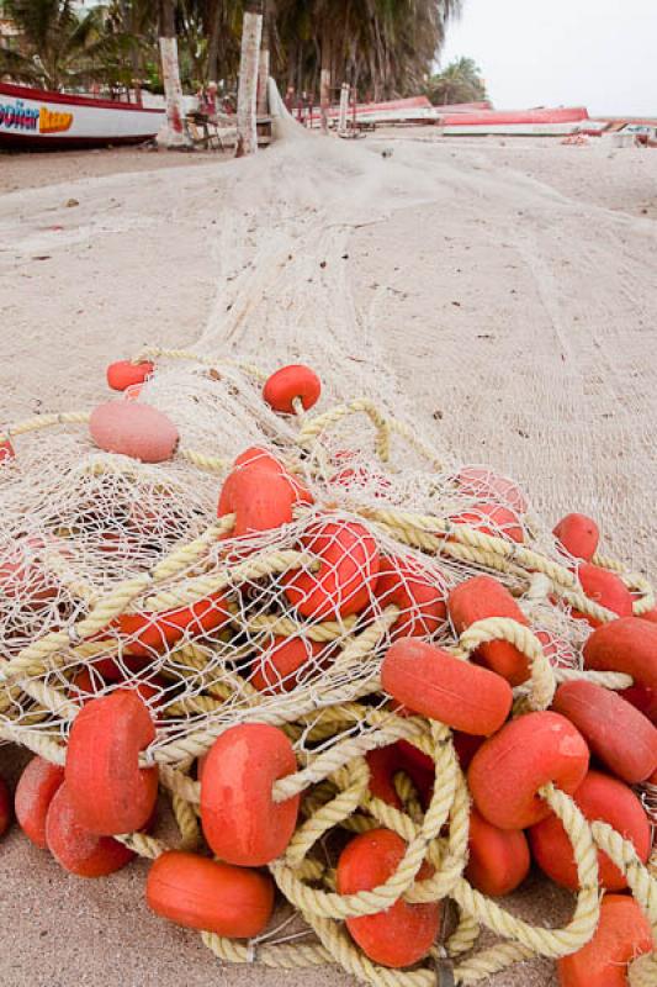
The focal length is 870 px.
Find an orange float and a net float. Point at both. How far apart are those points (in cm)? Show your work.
Orange float: at (248, 795), depth ≈ 74.6 cm
Net float: at (111, 764), depth ≈ 76.2 cm
Offset across the image ≈ 12.3 cm
Depth offset = 76.2 − 74.6 = 1.6 cm
Straight-line distance = √(offset across the image² + depth offset²) = √(12.3² + 1.6²) = 12.4 cm
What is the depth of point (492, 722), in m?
0.791
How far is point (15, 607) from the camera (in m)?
0.942
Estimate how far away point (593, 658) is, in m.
0.963
